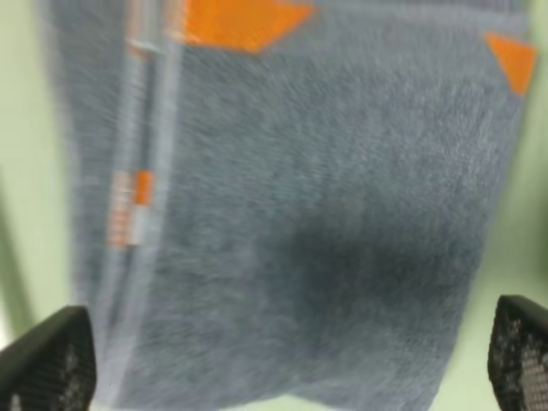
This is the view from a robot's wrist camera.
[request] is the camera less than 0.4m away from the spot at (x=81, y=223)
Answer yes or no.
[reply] Yes.
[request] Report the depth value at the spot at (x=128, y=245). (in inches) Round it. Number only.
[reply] 8
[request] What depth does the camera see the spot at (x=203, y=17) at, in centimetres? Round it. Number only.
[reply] 17
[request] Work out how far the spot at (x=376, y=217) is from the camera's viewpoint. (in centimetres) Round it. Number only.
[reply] 20
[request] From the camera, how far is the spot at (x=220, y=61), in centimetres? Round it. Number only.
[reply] 18
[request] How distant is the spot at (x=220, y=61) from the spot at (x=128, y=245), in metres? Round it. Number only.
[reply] 0.07
